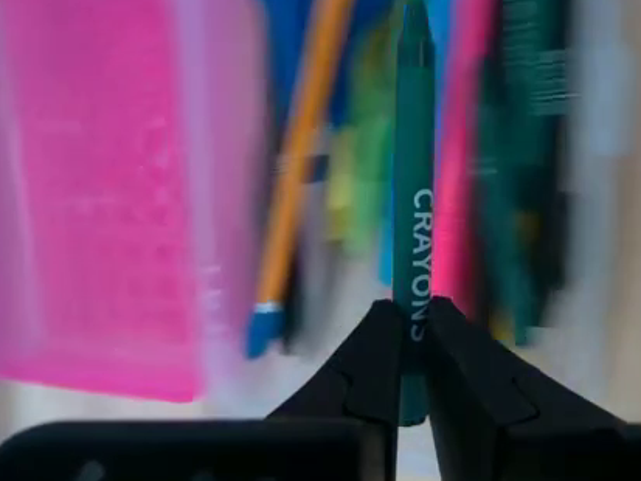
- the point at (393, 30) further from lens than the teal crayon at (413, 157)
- Yes
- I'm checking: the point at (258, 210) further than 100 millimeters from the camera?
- Yes
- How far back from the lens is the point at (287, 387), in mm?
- The point at (287, 387) sits about 203 millimeters away.
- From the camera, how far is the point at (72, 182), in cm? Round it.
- About 26 centimeters from the camera.
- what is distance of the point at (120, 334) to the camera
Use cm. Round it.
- Looks like 26 centimeters.
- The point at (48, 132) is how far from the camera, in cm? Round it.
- I'd say 26 centimeters.
